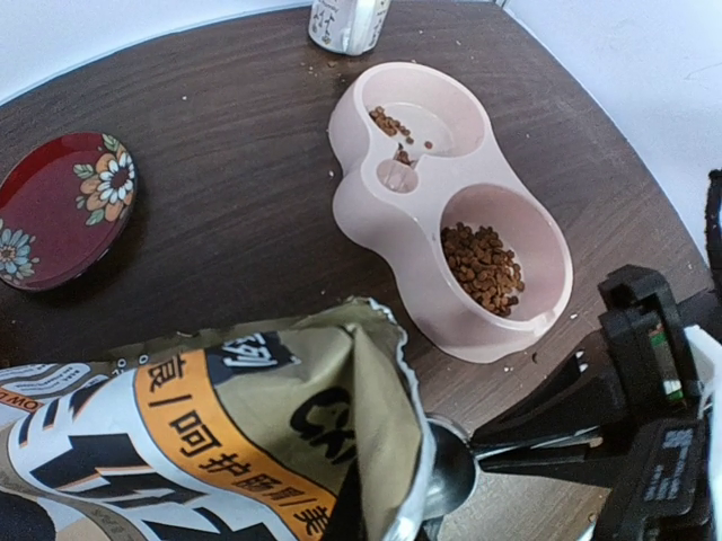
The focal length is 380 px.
[INFO] pixel (423, 144)-to-pixel (660, 215) depth gap: 103 mm
[INFO] estimated depth of pixel (536, 108): 460 mm
[INFO] pixel (123, 344) depth from viewpoint: 237 mm
